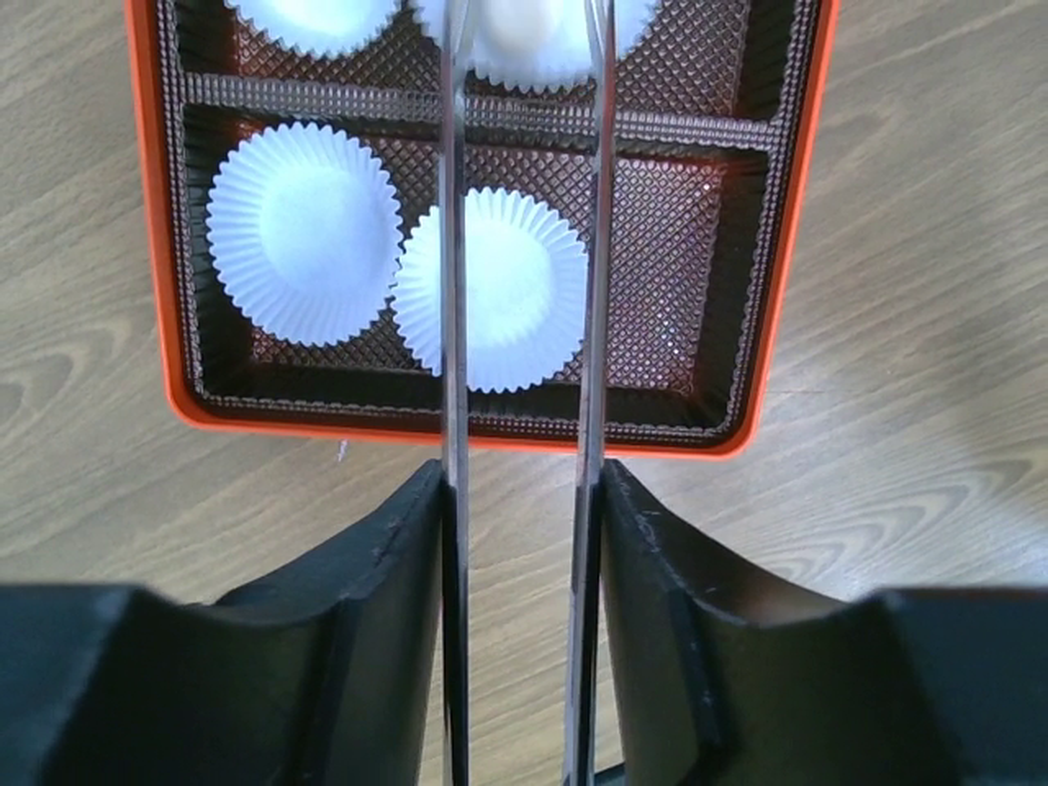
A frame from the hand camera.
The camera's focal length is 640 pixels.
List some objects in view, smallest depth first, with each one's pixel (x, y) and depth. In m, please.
white paper cupcake liner: [565, 59]; 0.208 m
white paper cupcake liner: [305, 238]; 0.219 m
white paper cupcake liner: [526, 269]; 0.227 m

